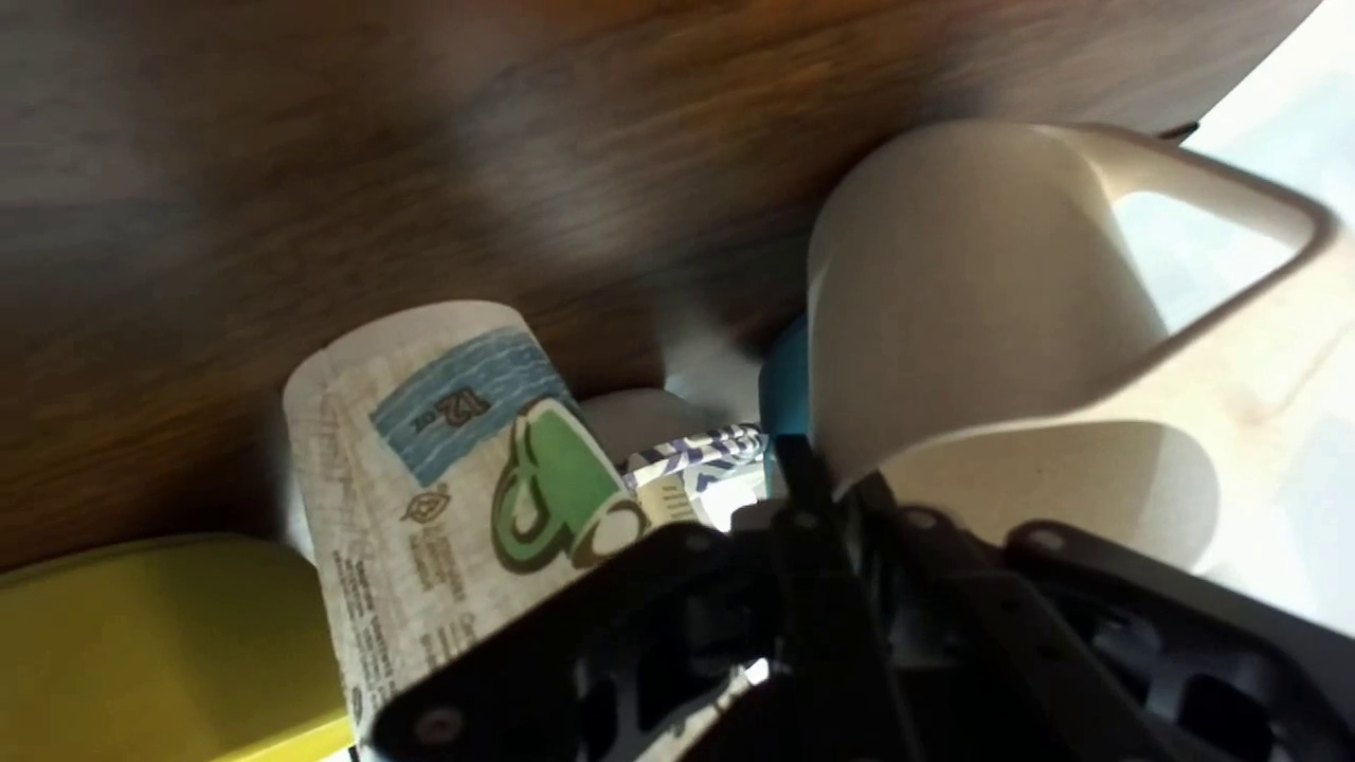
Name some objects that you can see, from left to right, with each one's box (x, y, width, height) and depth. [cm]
yellow container: [0, 534, 351, 228]; 18.7 cm
paper cup: [284, 302, 384, 438]; 15.0 cm

